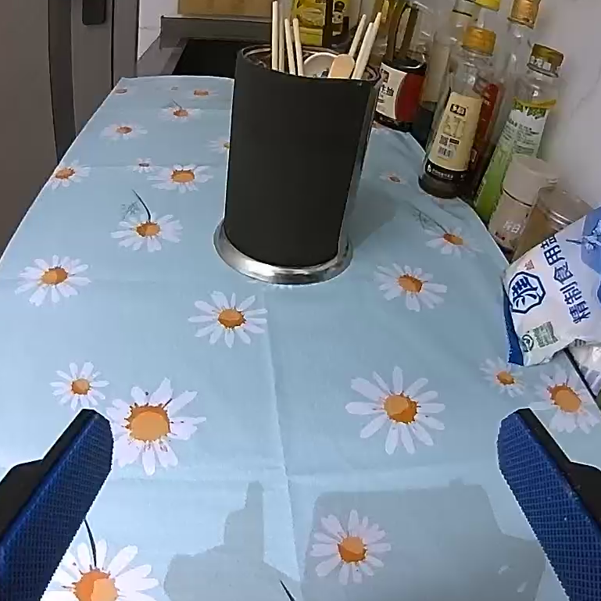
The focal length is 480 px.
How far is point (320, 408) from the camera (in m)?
0.290
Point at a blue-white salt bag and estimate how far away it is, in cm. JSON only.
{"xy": [596, 275], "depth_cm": 33.6}
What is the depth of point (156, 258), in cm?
38.2
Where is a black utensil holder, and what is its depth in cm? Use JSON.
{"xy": [295, 166], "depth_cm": 32.9}
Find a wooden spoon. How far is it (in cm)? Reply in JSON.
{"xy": [344, 66], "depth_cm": 34.9}
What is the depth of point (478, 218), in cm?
51.0
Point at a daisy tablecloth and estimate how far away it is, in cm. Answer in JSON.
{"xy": [229, 384], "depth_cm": 29.5}
